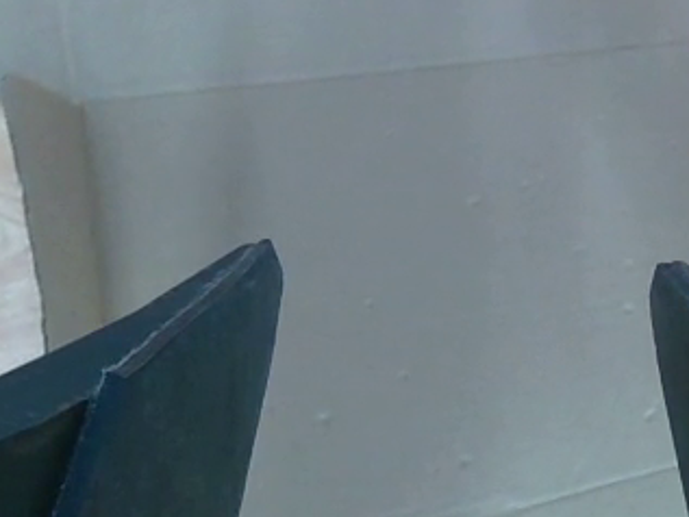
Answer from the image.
The lid at (409, 157) is at a depth of 330mm.
Checking point (244, 268) against point (157, 42), the one with less depth is point (244, 268).
The depth of point (448, 146) is 333mm.
From the viewpoint of this photo, point (266, 127) is 321mm away.
Straight-line distance, the lid at (409, 157) to point (609, 448): 147mm.
The scene depth at point (624, 411) is 351mm.
